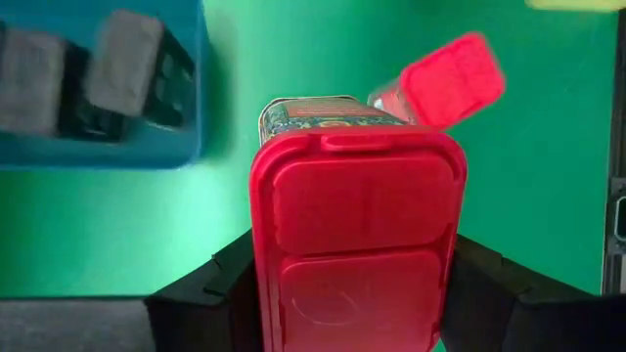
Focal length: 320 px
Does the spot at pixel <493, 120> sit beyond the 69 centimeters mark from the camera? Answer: no
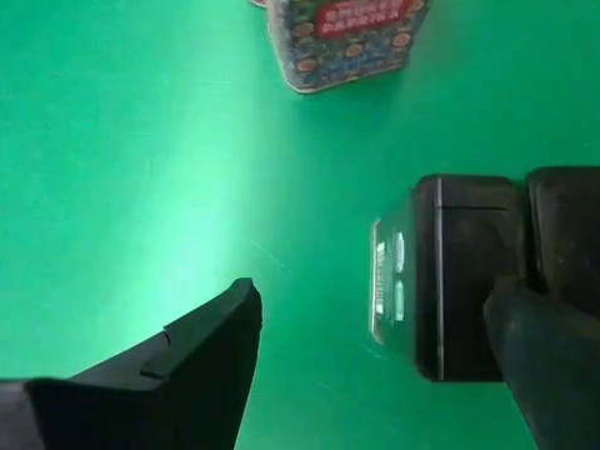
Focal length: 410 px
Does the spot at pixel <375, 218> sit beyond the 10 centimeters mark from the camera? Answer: yes
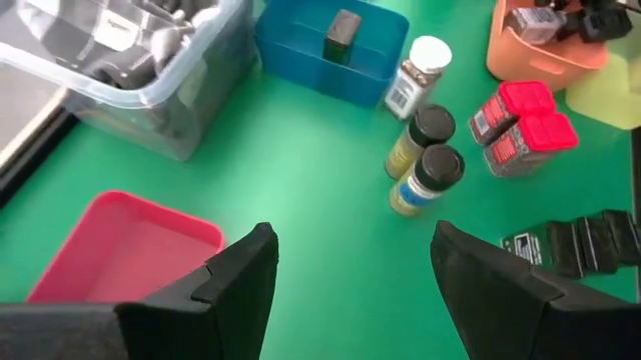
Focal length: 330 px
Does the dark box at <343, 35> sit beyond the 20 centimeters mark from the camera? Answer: yes
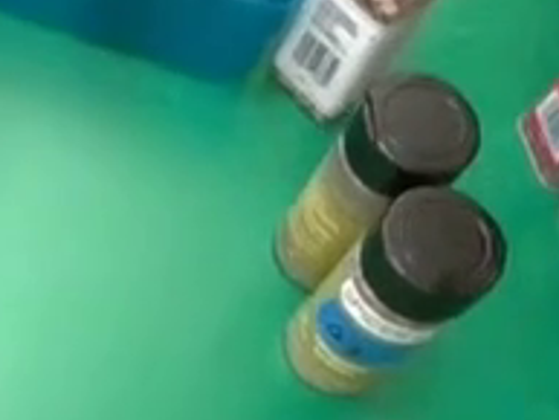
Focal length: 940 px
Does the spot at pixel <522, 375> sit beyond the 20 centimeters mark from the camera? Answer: yes
